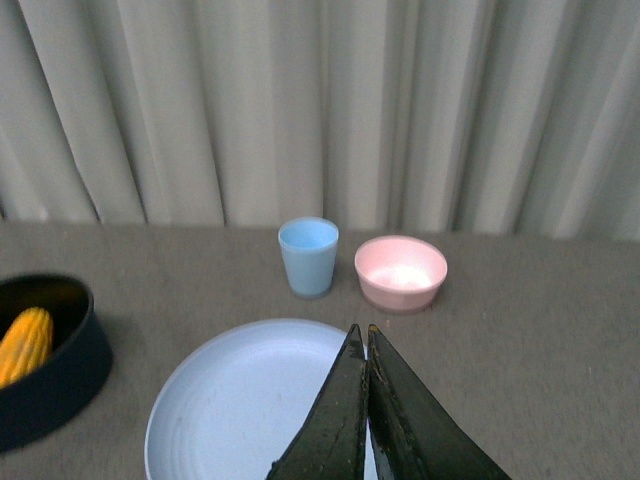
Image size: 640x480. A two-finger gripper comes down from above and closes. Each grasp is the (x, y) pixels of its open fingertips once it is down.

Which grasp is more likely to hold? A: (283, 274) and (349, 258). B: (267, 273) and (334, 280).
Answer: A

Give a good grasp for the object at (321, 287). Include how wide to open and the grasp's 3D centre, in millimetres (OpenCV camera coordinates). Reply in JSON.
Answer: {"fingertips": [[274, 264], [340, 268]], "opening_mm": 84, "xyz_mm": [-17, 27, 503]}

